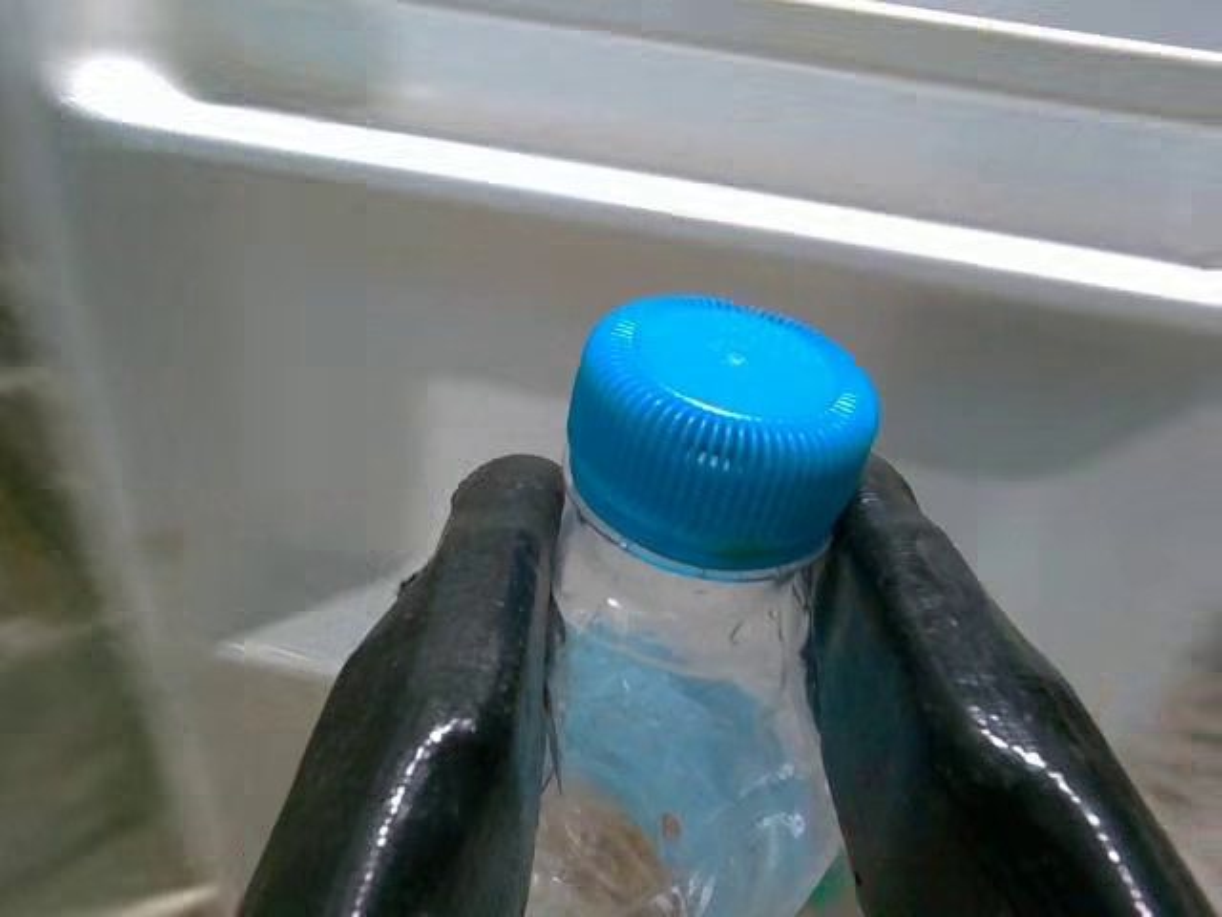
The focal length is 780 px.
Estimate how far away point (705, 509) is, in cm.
7.2
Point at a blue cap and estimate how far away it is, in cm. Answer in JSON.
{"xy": [724, 430], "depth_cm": 6.9}
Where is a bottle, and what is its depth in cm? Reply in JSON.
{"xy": [676, 726], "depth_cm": 9.1}
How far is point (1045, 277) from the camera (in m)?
0.19
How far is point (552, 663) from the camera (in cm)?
8.7
